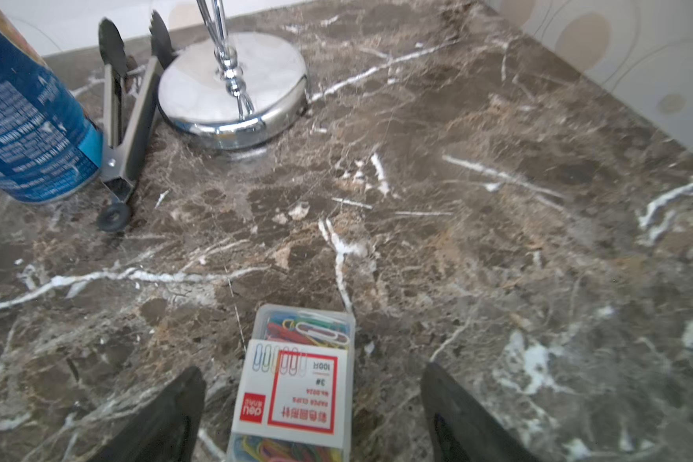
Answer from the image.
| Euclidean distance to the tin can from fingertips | 23cm. |
